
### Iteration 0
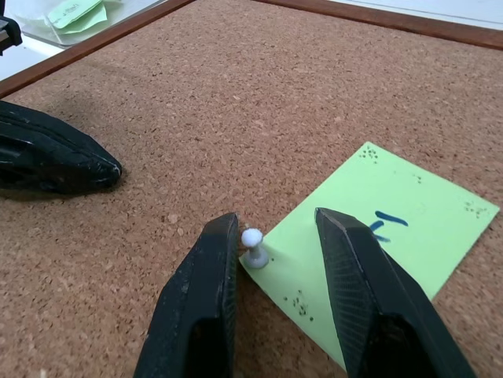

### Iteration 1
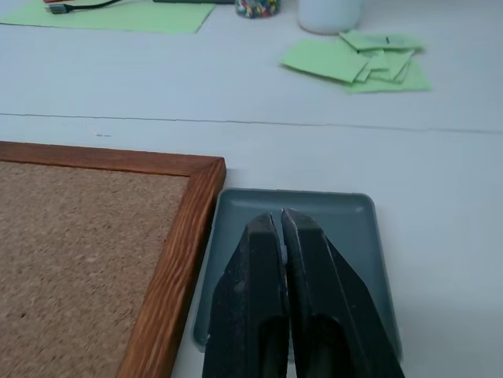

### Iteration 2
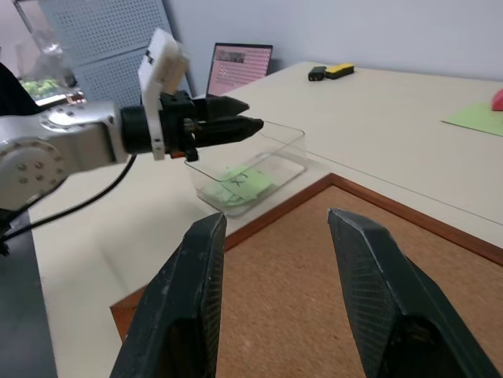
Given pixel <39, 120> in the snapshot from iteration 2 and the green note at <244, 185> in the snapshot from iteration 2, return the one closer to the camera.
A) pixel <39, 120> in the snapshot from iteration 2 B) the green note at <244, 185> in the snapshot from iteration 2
A
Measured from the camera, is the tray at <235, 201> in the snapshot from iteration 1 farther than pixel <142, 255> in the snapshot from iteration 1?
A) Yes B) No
A
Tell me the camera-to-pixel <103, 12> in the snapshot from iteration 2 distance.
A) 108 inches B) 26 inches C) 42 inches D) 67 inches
C
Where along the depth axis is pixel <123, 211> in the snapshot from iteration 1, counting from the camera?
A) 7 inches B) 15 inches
A
